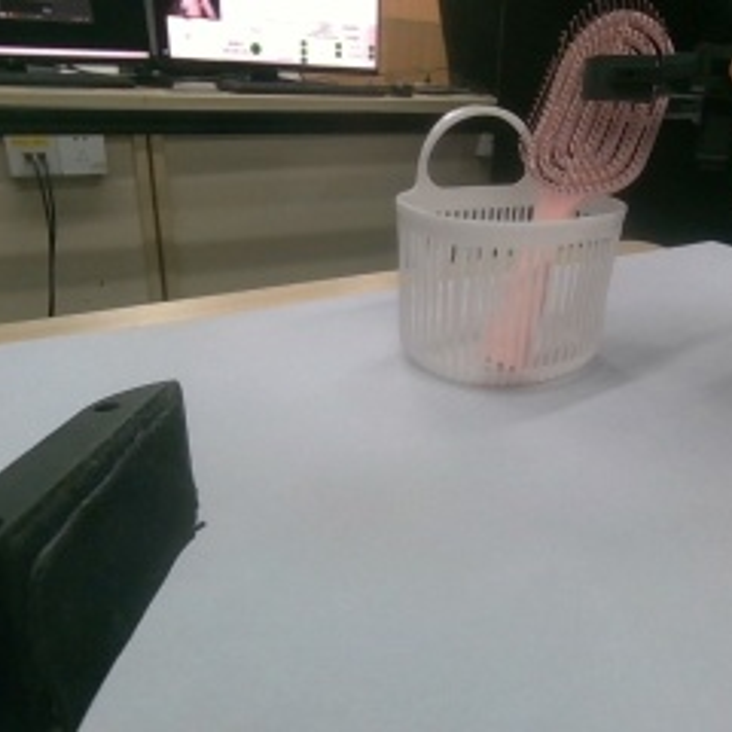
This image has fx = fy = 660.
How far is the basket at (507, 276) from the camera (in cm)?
36.5
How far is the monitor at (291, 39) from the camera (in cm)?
176.9
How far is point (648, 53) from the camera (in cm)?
35.0
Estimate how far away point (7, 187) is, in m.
1.238
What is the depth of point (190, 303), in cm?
51.9
